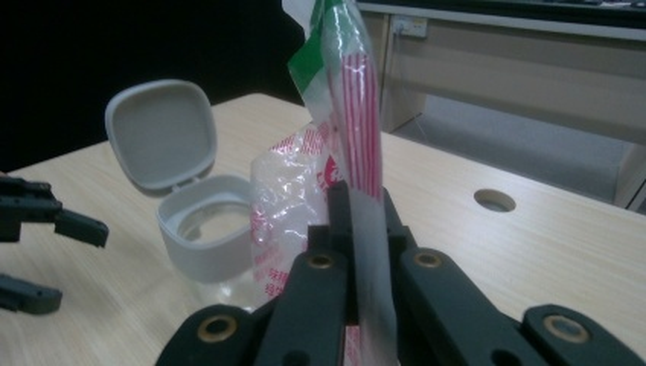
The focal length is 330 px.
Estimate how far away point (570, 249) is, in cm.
34.8
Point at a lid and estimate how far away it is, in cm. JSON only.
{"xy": [160, 128], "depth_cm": 23.9}
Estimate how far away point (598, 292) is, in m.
0.303
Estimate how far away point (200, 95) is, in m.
0.250
